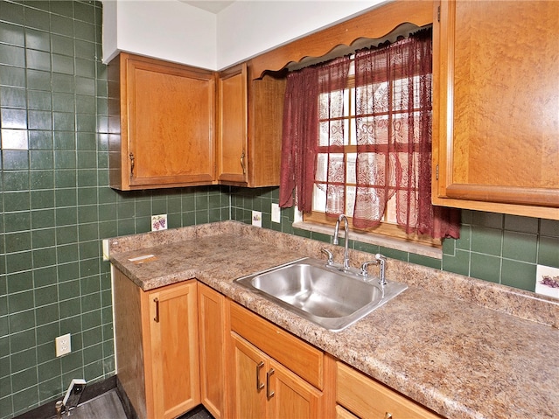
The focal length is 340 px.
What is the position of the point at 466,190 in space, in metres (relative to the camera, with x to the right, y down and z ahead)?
(0.59, -0.06, 1.07)

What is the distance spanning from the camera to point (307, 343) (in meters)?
1.17

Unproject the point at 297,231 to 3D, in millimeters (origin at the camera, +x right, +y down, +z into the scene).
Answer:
(111, 132, 2041)

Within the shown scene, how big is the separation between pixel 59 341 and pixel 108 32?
1.71m

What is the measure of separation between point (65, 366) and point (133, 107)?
4.93 ft

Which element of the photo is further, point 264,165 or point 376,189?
point 264,165

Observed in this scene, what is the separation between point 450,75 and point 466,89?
0.07 metres

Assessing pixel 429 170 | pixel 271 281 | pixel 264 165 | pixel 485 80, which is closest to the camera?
pixel 485 80

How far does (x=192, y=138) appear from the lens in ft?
6.78

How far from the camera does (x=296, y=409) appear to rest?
4.09ft

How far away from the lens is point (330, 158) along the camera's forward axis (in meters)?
1.82

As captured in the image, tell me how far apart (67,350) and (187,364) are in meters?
0.73

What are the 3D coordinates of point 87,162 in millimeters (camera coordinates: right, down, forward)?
(-1083, -267, 1915)

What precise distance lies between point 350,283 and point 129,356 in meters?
1.28

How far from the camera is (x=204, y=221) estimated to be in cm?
244

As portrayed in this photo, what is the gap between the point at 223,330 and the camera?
5.23 feet

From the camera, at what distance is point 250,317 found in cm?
141

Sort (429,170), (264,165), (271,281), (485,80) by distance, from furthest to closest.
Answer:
(264,165), (271,281), (429,170), (485,80)

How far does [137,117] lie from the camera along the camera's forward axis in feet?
6.03

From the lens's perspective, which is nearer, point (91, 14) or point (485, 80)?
point (485, 80)

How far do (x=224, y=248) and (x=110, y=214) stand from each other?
703 millimetres

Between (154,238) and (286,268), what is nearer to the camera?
(286,268)

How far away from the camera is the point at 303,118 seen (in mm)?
1907
